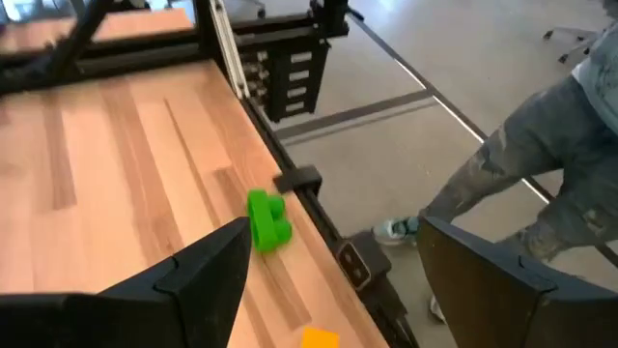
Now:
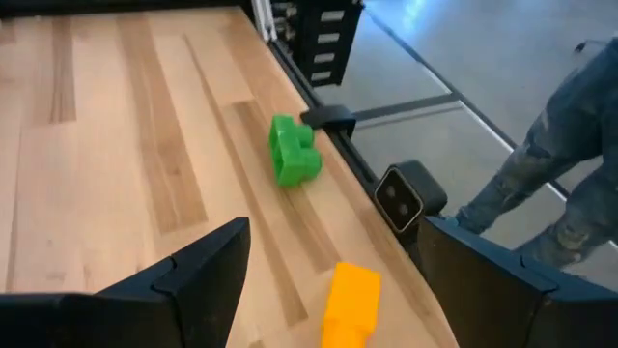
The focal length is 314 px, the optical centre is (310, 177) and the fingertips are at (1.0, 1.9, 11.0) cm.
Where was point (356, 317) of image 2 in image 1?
out of view
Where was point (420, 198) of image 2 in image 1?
[368, 269]
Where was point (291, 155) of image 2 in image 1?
[264, 229]
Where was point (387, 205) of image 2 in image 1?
[346, 267]
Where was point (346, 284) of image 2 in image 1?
out of view
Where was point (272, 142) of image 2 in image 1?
[249, 215]
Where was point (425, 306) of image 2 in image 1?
out of view
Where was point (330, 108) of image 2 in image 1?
[300, 171]
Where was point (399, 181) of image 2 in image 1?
[353, 252]
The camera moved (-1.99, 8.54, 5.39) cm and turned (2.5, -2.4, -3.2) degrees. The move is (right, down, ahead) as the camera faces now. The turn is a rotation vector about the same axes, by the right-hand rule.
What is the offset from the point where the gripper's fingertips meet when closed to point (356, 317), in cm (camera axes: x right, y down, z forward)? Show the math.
Match in image 1: out of view, so can't triangulate
Depth ≈ 19.3 cm
Right of the camera = (x - centre x) · depth / focal length = (356 - 310) · 19.3 / 314 = 2.8 cm
Down from the camera = (y - centre y) · depth / focal length = (317 - 177) · 19.3 / 314 = 8.6 cm
From the fingertips = (right, down, depth) - fingertips = (2.8, 8.6, 19.3) - (1.0, 1.9, 11.0) = (1.8, 6.7, 8.3) cm
Would the fingertips close on that exact spot? no
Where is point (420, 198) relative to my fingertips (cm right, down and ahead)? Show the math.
Match in image 1: (368, 269)
Lens distortion: small
Without the rotation = (368, 269) rotated by (-2.5, 2.4, 3.2) degrees = (377, 288)
Disparity in y = 288 - 198 = 90 px
Pixels from centre = 288 - 177 = 111 px
Depth = (focal length · move down - pixels from centre · move ahead) / disparity = (314 · 8.54 - 111 · 5.39) / 90 = (2681.56 - 598.29) / 90 = 2083.27 / 90 = 23.1 cm
Right of the camera = (x - centre x) · depth / focal length = (420 - 310) · 23.1 / 314 = 8.1 cm
Down from the camera = (y - centre y) · depth / focal length = (198 - 177) · 23.1 / 314 = 1.5 cm
From the fingertips = (right, down, depth) - fingertips = (8.1, 1.5, 23.1) - (1.0, 1.9, 11.0) = (7.1, -0.4, 12.1) cm
Would the fingertips close on that exact spot? no
